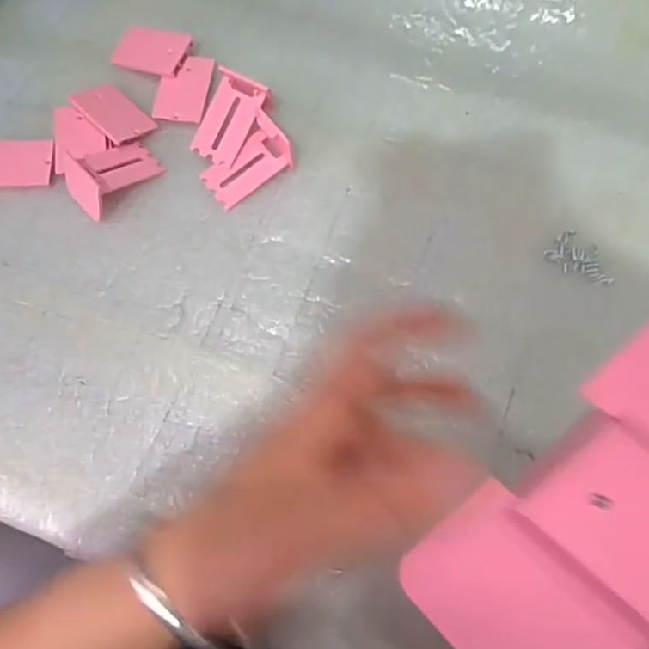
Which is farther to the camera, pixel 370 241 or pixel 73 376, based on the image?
pixel 370 241

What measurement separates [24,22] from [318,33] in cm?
23.5

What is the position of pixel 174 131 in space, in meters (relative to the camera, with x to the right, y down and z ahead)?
(-0.110, -0.138, 0.370)

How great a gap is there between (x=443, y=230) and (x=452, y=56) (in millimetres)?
143

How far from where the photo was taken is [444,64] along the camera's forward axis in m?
0.40

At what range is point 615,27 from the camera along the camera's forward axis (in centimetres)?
42.1

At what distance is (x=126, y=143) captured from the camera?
0.36 meters

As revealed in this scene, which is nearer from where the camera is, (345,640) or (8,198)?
(345,640)

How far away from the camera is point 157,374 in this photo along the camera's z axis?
0.31m

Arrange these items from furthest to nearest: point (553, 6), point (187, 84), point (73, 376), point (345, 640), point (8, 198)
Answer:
point (553, 6) > point (187, 84) > point (8, 198) > point (73, 376) > point (345, 640)

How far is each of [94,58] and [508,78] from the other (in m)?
0.31

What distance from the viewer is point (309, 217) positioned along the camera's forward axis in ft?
1.17

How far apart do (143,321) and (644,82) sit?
0.39 m

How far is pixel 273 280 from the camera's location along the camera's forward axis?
341 millimetres

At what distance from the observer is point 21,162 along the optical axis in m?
0.35

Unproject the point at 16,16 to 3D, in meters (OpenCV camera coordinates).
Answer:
(-0.250, -0.248, 0.406)

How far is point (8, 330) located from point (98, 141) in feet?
0.49

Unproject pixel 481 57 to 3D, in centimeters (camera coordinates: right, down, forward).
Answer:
(11.1, -19.4, 40.8)

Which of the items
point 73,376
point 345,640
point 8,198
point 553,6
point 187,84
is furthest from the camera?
point 553,6

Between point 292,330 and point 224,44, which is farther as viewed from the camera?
point 224,44

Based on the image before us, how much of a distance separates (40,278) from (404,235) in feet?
0.81

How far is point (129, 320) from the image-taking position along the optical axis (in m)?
0.32

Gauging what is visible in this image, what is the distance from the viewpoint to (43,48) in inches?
15.48
